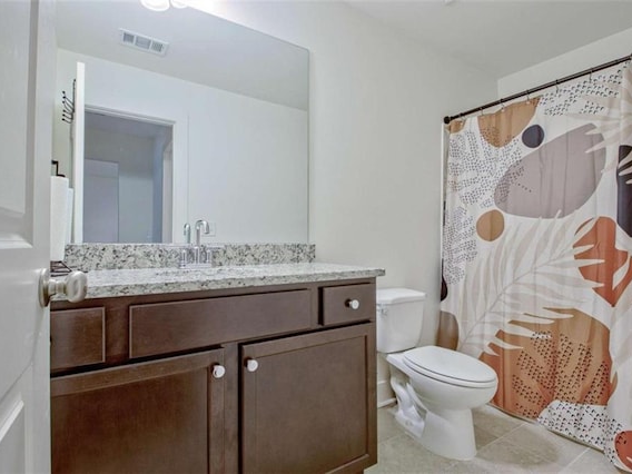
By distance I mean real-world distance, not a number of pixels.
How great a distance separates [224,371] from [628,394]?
5.91ft

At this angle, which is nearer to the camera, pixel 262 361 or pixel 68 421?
pixel 68 421

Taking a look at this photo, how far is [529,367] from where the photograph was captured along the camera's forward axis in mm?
1981

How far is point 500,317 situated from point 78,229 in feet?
7.28

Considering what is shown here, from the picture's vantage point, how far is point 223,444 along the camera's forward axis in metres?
1.07

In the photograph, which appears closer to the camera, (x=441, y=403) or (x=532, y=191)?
(x=441, y=403)

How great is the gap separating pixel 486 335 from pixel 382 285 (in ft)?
2.36

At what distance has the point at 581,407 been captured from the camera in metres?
1.77

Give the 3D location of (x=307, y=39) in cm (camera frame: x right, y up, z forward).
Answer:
(-5, 108, 192)

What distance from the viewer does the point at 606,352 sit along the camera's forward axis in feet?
5.58

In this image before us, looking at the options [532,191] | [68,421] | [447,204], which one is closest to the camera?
[68,421]

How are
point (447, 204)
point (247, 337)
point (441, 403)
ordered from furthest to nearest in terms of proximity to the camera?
point (447, 204) > point (441, 403) > point (247, 337)

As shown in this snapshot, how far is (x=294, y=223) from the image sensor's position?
73.4 inches

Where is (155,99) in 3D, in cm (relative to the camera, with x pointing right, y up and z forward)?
(-70, 60, 153)

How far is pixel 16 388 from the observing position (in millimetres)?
423

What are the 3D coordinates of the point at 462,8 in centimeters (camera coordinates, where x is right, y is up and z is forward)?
(84, 131, 202)

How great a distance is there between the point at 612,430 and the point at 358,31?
243 centimetres

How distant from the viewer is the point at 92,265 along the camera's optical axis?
4.42 feet

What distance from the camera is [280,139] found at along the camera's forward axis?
1855 millimetres

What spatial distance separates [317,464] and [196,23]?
1.92 metres

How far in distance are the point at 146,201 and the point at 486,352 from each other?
6.82 feet

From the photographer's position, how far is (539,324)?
1957 mm

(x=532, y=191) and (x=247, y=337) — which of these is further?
(x=532, y=191)
